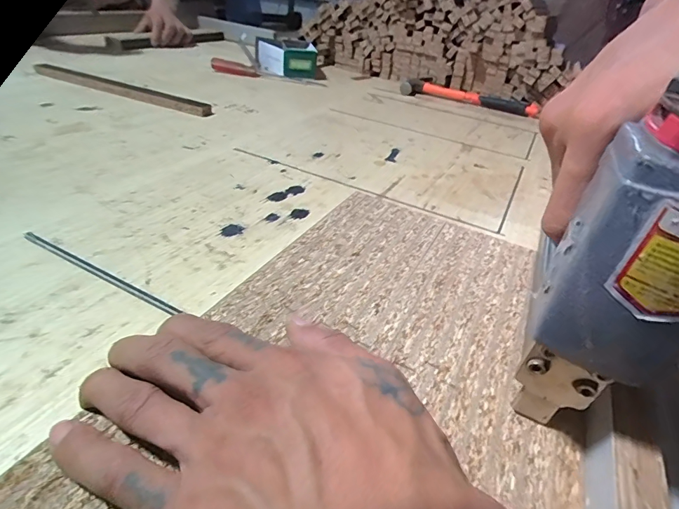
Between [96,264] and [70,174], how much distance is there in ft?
0.50

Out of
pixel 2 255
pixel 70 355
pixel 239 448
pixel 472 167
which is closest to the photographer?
pixel 239 448

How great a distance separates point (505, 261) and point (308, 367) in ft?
0.66

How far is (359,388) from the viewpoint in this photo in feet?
0.49

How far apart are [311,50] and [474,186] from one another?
53.5cm

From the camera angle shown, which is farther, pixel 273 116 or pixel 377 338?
pixel 273 116

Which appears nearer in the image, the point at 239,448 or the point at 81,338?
the point at 239,448

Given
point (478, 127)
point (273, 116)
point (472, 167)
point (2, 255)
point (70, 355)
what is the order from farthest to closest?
1. point (478, 127)
2. point (273, 116)
3. point (472, 167)
4. point (2, 255)
5. point (70, 355)

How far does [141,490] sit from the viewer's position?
0.422 feet

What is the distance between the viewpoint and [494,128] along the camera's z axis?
0.66 m

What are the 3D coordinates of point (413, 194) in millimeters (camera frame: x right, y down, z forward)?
(78, -64, 426)

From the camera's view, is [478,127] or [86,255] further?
[478,127]

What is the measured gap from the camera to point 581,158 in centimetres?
15.9

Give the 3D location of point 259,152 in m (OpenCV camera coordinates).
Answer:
(-0.094, -0.120, 0.473)

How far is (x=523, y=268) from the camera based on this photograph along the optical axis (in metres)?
0.29

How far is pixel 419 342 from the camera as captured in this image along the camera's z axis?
0.22 metres

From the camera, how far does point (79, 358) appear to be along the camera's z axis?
214 millimetres

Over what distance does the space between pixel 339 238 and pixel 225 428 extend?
0.597ft

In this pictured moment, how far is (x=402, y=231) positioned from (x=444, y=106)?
0.53 metres

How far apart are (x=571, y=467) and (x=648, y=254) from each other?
110 mm

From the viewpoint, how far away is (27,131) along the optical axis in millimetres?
437

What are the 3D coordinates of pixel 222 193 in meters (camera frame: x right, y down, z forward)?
(-0.109, -0.057, 0.377)

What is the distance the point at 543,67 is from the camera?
752 millimetres
